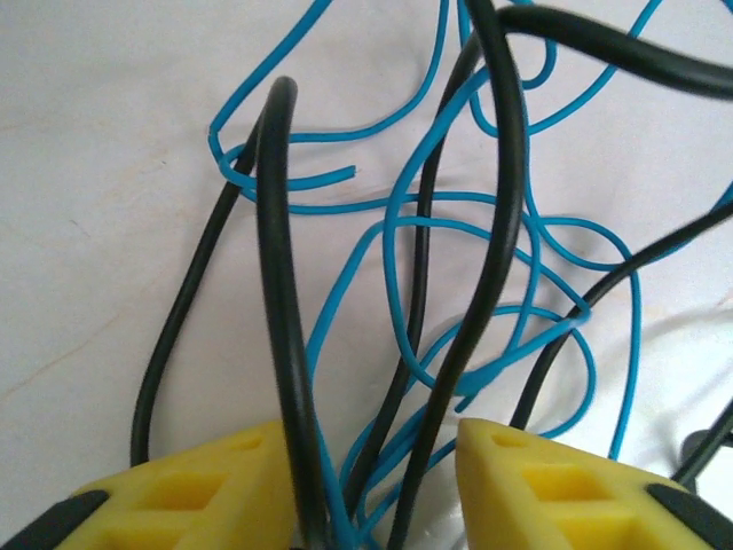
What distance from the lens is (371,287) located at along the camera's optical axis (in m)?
0.099

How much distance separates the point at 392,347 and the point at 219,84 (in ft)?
0.220

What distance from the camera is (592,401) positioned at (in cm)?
11.0

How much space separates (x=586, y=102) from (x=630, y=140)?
0.016 meters

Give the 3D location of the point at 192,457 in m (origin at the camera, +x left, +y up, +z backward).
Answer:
(0.029, -0.031, -0.074)

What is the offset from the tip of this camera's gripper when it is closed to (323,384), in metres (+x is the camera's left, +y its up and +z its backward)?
(0.011, 0.012, -0.002)

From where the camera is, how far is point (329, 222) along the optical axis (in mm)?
98

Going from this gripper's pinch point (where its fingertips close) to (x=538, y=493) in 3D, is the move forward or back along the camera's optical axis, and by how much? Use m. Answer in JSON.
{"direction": "back", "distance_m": 0.022}

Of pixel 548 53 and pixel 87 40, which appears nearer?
pixel 87 40

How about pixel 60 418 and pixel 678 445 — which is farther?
pixel 678 445

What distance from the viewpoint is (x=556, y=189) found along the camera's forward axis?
0.112 meters

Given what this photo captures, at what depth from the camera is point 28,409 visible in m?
0.082

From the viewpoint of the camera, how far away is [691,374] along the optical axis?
118 millimetres

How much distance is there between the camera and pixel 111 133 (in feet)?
0.290

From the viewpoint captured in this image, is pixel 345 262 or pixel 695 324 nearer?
pixel 345 262

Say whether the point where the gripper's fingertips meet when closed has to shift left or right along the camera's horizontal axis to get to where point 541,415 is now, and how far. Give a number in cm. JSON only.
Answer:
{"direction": "right", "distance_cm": 4.0}

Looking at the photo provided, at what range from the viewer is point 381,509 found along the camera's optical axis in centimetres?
9.3

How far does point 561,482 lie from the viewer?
72mm

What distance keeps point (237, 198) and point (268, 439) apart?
0.156ft

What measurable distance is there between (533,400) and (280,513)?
5.9cm

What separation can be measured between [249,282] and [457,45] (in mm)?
75

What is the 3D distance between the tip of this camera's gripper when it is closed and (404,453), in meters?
0.007

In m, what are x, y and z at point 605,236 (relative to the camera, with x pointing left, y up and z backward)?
(-0.059, 0.009, -0.112)

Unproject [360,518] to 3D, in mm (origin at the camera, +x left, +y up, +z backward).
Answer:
(1, -51, -93)
